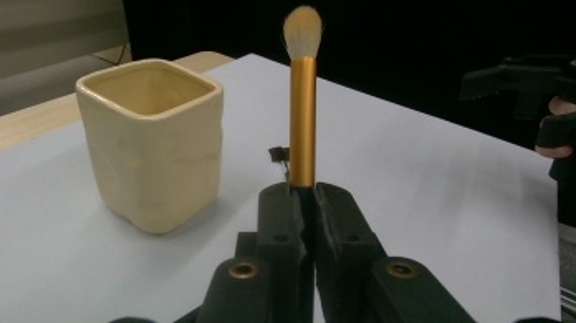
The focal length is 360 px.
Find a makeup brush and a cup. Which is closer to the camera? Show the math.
Makeup brush: pixel (302, 116), depth ≈ 9.0 cm
Cup: pixel (149, 141), depth ≈ 22.7 cm
Compare the depths: 9.0 < 22.7
Closer: makeup brush
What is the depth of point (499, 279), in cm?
30.2
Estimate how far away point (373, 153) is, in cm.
43.5
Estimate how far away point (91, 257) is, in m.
0.265
